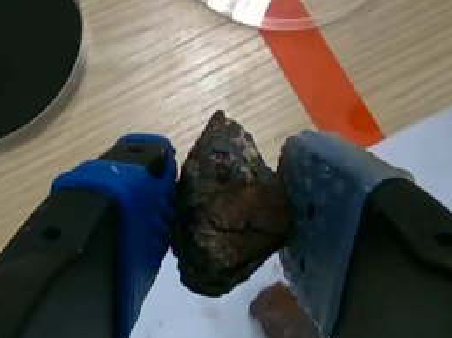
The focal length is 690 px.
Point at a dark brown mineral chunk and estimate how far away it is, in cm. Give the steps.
Pixel: (231, 199)
Opposite edges: (173, 247), (266, 163)
Size in pixels = √((266 - 173)² + (247 - 163)²) = 125 px
Real size ≈ 2.7 cm
Distance = focal length · real size / size in pixels = 690 · 2.7 / 125 = 14.9 cm
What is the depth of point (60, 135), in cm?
24.4
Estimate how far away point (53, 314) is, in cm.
9.2
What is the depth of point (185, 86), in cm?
24.8
